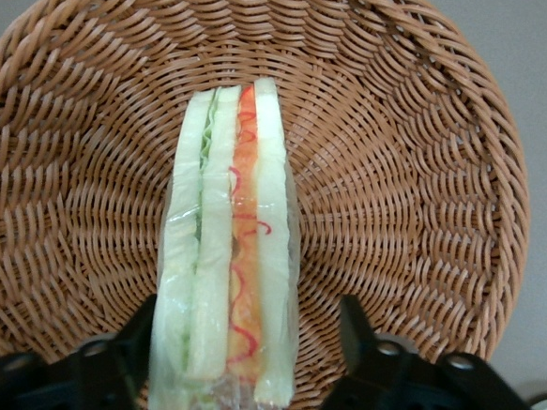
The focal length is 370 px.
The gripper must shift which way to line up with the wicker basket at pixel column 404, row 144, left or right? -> Right
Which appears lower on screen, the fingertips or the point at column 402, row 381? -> The point at column 402, row 381
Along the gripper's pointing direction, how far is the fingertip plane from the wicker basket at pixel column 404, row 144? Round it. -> 0.07 m
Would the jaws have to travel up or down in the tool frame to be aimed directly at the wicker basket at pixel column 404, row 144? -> Up
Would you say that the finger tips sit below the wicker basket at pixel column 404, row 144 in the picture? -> Yes
